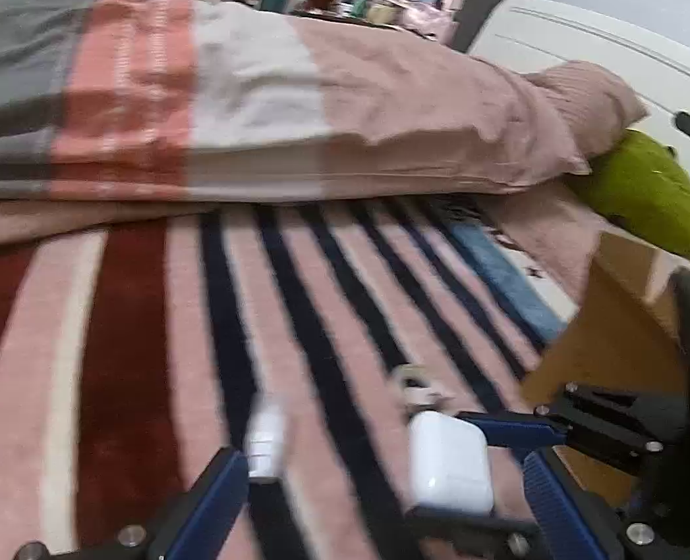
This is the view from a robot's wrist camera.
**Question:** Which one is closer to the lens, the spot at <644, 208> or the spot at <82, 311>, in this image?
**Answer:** the spot at <82, 311>

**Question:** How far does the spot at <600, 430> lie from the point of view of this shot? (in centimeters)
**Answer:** 15.6 cm

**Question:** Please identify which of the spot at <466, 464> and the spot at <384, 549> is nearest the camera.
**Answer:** the spot at <466, 464>

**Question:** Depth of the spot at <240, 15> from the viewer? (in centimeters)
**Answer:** 50.3 cm

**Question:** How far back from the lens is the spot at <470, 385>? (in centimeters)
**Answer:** 34.7 cm

